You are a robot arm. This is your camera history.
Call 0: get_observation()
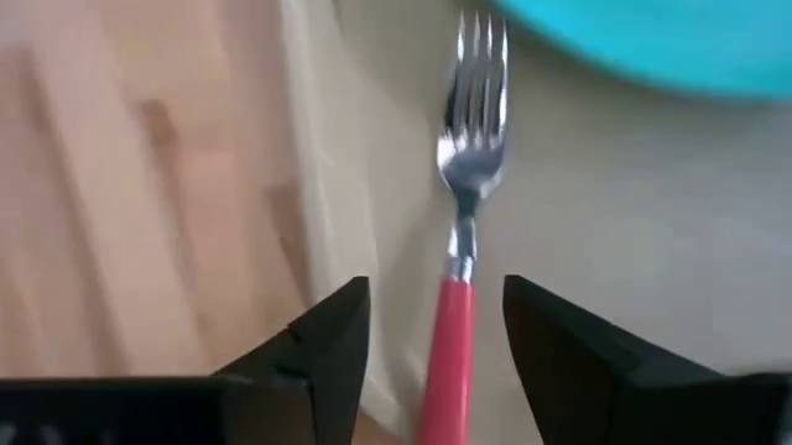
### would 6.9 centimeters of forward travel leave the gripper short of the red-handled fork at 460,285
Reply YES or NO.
NO

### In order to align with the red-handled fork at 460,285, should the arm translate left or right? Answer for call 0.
right

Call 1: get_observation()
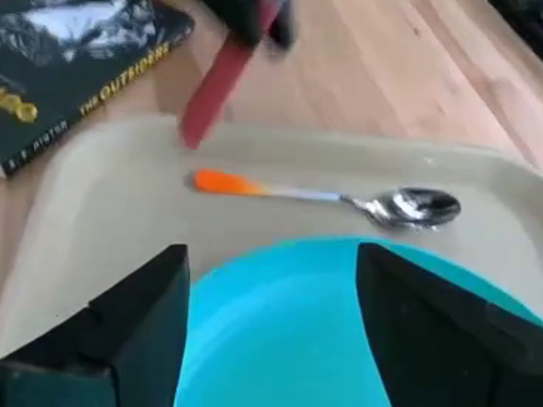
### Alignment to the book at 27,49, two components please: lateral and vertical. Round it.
left by 17 centimeters; up by 2 centimeters

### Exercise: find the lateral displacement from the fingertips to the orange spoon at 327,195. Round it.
right by 5 centimeters

